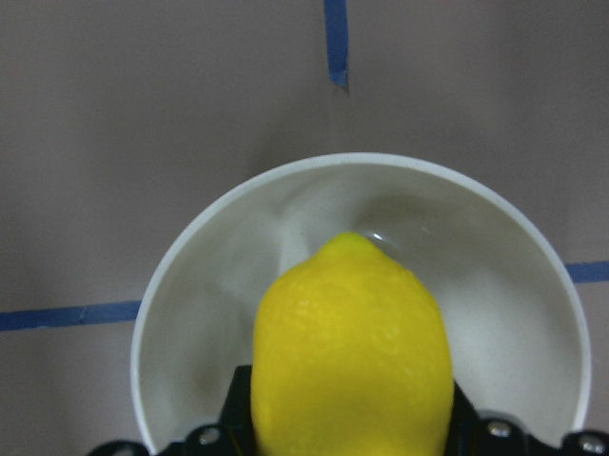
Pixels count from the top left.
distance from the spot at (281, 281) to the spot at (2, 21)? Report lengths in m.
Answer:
approx. 0.185 meters
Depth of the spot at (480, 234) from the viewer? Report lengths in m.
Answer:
approx. 0.175 meters
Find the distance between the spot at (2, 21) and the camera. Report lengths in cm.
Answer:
approx. 20.1 centimeters
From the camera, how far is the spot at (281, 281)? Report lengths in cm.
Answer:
approx. 13.4 centimeters
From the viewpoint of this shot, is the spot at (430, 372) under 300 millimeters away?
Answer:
yes
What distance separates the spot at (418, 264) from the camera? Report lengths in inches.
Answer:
approx. 8.1 inches
